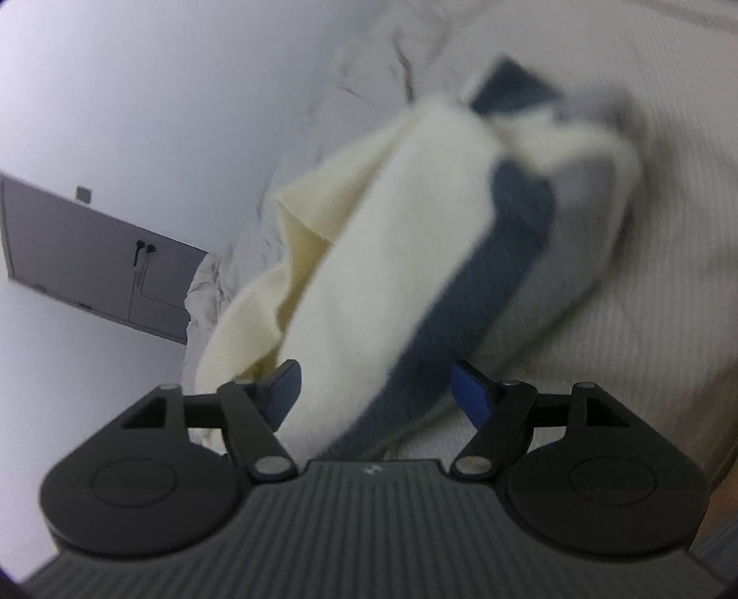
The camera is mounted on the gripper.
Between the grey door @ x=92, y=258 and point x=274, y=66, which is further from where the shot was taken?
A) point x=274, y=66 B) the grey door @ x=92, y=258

B

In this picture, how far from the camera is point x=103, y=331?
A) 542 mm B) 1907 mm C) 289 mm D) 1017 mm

B

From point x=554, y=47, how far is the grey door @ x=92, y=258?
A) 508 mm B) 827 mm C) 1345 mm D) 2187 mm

D

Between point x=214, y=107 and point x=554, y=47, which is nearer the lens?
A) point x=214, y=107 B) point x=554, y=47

B

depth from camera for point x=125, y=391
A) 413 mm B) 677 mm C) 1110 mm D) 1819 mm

D

